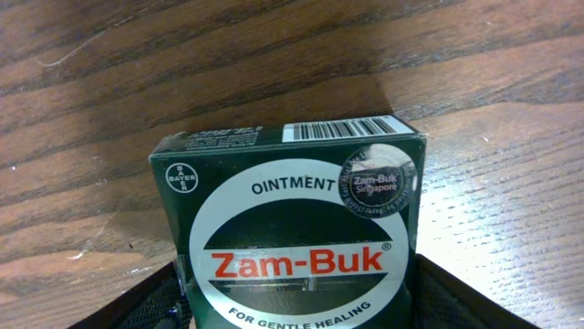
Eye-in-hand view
Camera-to-point at x=210, y=199 range? I need it in m. Number only. 0.072
Say the depth of the point at x=504, y=183. I need it in m. Number only. 0.095
I need to know if the point at x=232, y=241 is closer than 0.03 metres to the camera. No.
The point at x=154, y=238 — depth? I need it in m. Number only. 0.106
I need to know if the point at x=291, y=306 is closer than 0.1 metres to the camera. Yes.
How far does the point at x=41, y=205 lie from the point of view of this shot? I need it in m. Number only. 0.102
What's the camera depth reading for the point at x=36, y=203? I need it in m. Number only. 0.102
Measure how far the point at x=36, y=203 and the point at x=504, y=183 are from each other. I need it in m. Number only. 0.158
